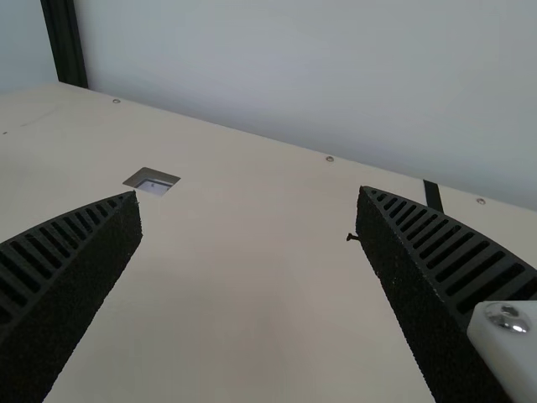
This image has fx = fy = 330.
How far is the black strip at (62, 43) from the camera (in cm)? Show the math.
True span ≈ 5.9 cm
Endpoints: (51, 46), (80, 40)
Apparent span = √((80 - 51)² + (46 - 40)²) = 30 px
Depth = focal length · true span / apparent span = 330 · 5.9 / 30 = 64.9 cm
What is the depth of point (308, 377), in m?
0.271
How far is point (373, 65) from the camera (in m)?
0.547
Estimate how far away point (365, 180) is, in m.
0.541
